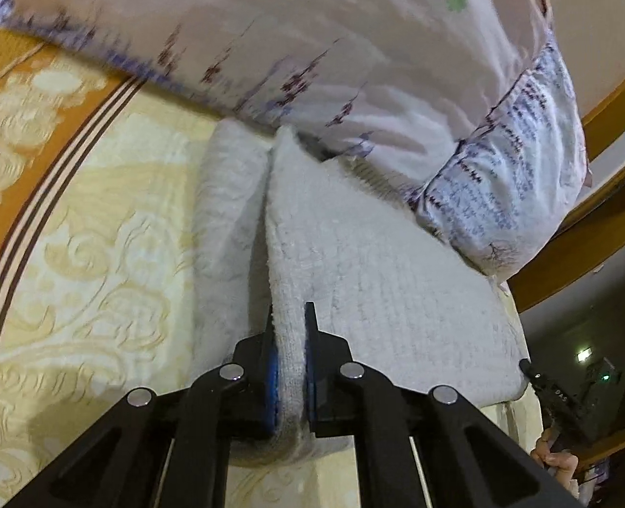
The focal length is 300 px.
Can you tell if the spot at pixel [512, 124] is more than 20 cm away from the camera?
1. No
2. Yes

2

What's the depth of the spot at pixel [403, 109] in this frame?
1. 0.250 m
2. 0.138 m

1

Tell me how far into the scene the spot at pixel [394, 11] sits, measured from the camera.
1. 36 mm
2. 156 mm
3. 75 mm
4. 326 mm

2

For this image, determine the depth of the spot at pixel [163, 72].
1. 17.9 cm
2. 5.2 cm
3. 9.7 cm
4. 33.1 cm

1

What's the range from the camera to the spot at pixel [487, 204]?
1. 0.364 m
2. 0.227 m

1

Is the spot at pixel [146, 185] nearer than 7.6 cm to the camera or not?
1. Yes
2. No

2

